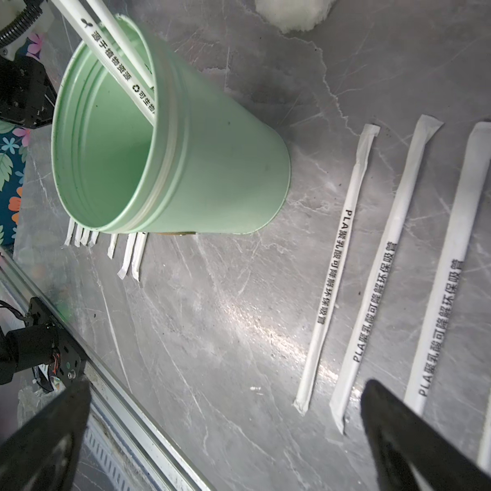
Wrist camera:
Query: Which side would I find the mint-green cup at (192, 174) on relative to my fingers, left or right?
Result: left
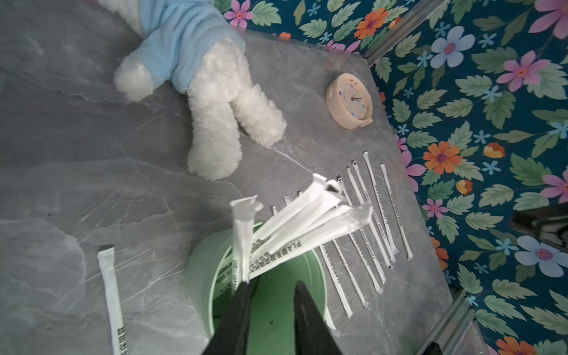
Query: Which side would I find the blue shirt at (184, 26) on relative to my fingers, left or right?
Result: left
